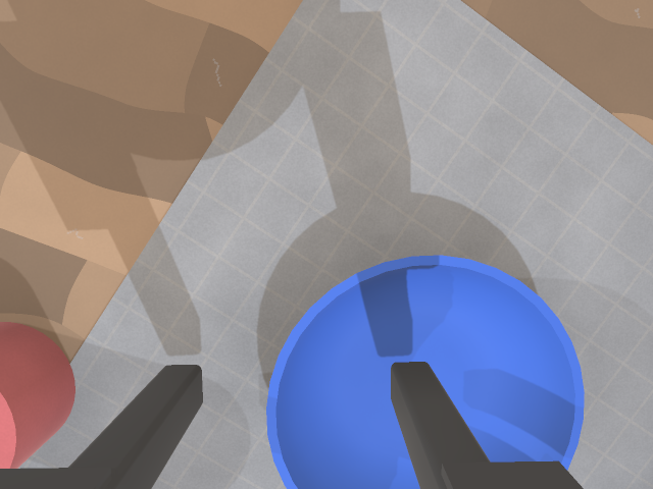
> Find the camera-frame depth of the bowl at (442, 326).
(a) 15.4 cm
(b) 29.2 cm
a
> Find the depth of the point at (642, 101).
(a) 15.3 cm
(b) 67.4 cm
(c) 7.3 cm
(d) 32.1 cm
a
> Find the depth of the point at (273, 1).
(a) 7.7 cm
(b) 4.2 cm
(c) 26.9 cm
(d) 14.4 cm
d
